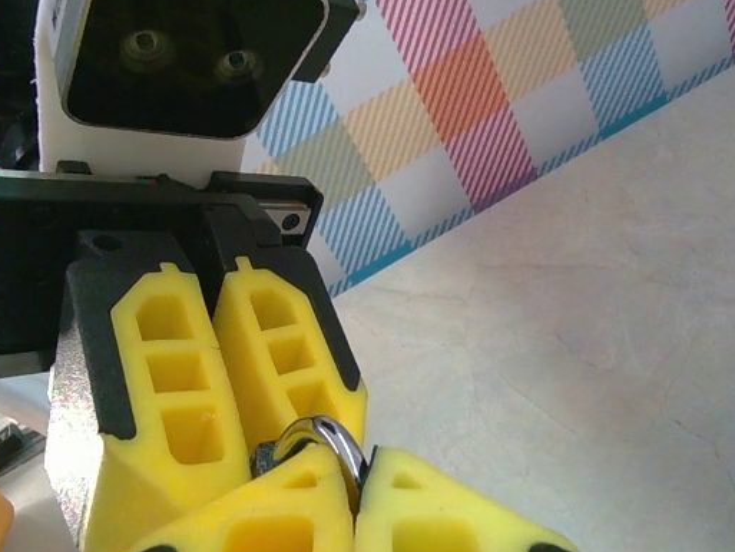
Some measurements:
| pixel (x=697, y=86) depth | 26.9 inches. |
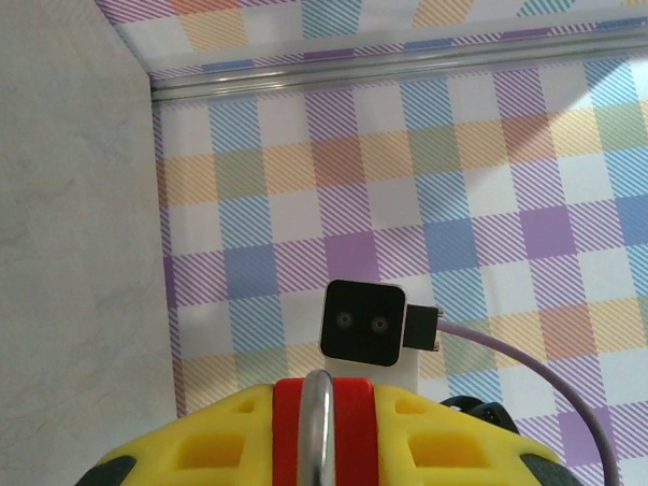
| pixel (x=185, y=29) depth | 24.4 inches. |
